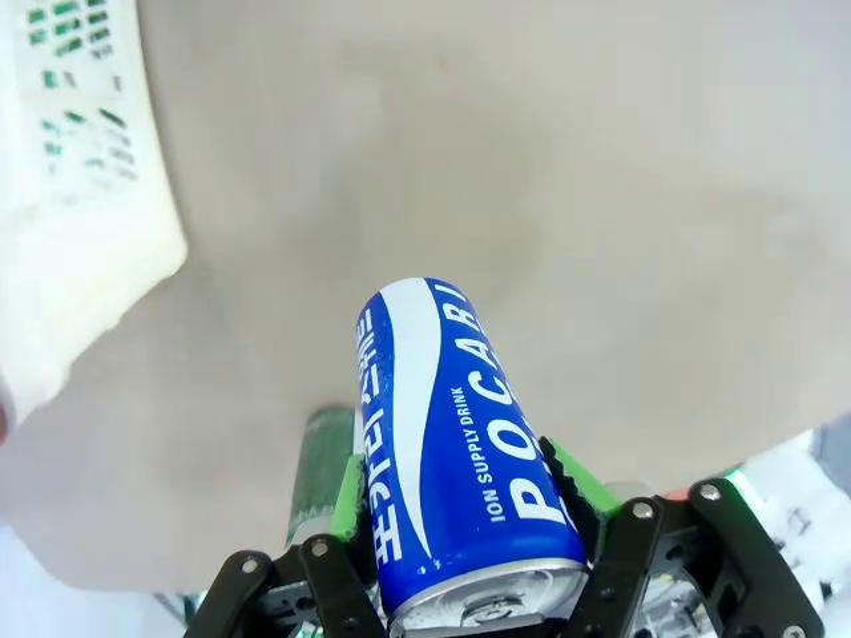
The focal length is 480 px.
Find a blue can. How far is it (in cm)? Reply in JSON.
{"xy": [480, 545], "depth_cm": 8.9}
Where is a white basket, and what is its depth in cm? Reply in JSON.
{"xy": [89, 226], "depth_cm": 18.2}
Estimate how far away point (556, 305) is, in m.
0.33
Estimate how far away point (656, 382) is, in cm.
37.3
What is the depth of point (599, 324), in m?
0.34
